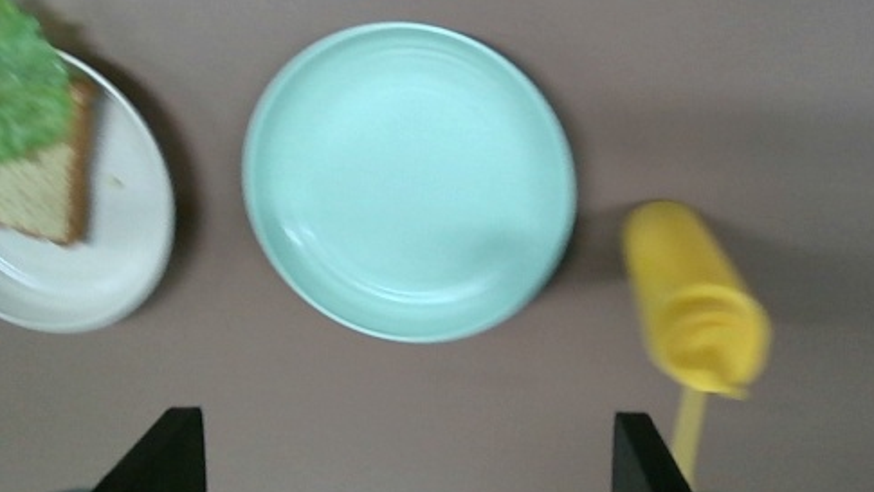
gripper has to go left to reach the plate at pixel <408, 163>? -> yes
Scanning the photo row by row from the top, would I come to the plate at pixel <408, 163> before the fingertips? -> yes
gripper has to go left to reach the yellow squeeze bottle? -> no
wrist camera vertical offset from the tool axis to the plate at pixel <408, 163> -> 0.035 meters up
